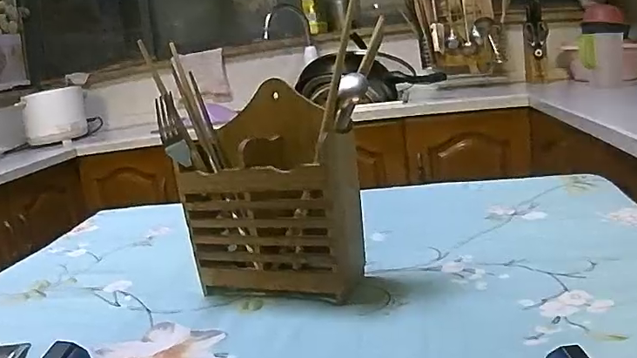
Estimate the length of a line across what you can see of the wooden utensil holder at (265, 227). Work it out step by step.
Actual size: about 15.5 cm
Opposite edges: (182, 202), (359, 186)
Size in pixels = sqrt((359 - 182)^2 + (202 - 186)^2) = 178 px
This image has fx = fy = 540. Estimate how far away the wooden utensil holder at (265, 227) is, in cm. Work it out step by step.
Distance from the camera = focal length * actual size / size in pixels = 540 * 15.5 / 178 = 47.0 cm
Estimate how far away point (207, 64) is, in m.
2.046
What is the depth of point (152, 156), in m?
1.604
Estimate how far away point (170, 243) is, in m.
0.646
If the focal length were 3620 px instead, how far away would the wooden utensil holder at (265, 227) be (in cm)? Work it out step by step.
Distance from the camera = focal length * actual size / size in pixels = 3620 * 15.5 / 178 = 315.2 cm
